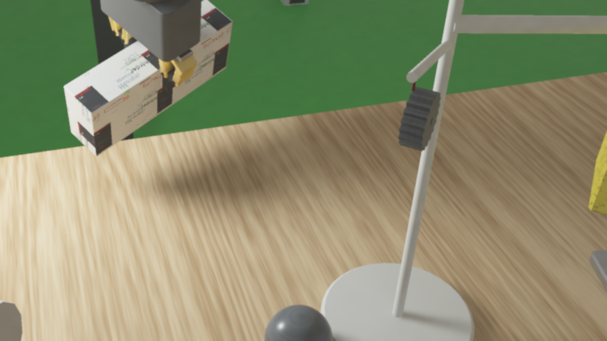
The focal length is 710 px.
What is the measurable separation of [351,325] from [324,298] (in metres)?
0.040

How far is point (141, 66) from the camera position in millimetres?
706

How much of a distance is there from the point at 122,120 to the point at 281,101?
6.651 feet

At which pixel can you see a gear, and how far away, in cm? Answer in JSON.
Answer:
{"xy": [419, 118], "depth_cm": 40.7}

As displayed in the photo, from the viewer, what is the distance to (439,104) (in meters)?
0.429

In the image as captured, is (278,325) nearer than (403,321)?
Yes

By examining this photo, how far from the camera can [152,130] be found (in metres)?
2.523

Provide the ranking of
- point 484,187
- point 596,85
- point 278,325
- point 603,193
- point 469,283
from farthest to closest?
point 596,85 > point 484,187 > point 469,283 > point 278,325 > point 603,193

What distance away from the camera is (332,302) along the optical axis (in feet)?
2.108

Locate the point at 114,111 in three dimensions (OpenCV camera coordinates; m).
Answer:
(-0.185, -0.057, 0.699)

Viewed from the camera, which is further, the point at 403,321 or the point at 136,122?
the point at 136,122

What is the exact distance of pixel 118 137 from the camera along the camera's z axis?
0.741m

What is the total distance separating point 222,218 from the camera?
0.751m

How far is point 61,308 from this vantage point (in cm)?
63.7

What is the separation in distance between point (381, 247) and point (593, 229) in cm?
23.7

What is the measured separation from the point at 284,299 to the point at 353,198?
173 mm

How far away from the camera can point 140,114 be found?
0.742 metres

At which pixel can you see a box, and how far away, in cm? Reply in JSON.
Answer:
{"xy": [138, 86], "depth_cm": 70.1}

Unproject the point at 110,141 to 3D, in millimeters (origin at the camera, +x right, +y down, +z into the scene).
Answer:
(-198, -30, 732)
